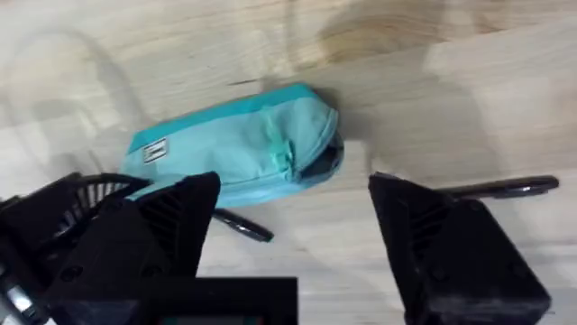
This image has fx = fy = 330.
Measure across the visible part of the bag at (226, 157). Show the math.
True size ≈ 18.7 cm
Endpoints: (148, 179), (337, 127)
Apparent size = √((337 - 148)² + (179 - 127)²) = 196 px
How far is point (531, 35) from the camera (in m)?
0.27
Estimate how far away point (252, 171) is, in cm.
27.2
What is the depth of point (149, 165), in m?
0.33
